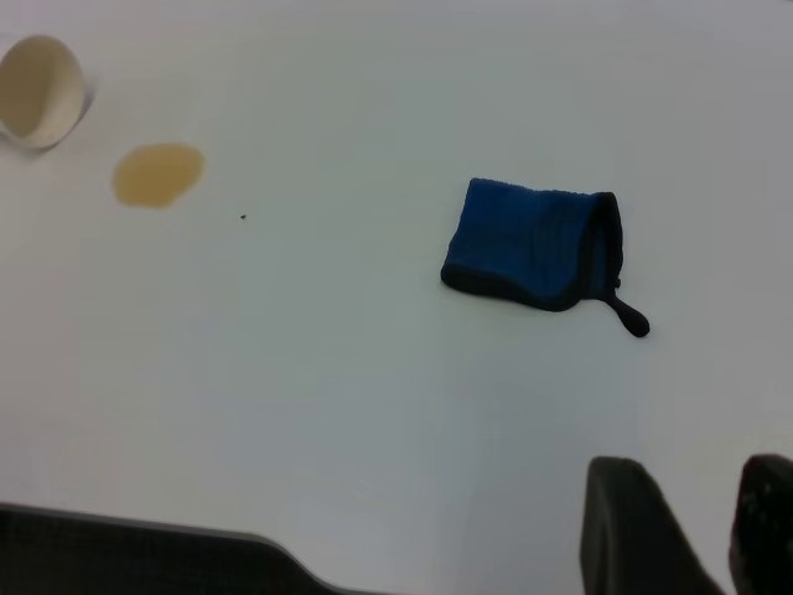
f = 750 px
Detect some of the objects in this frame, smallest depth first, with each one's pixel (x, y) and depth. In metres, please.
blue cloth: [552, 251], 0.571 m
brown liquid spill: [153, 176], 0.622 m
white cup: [43, 88], 0.647 m

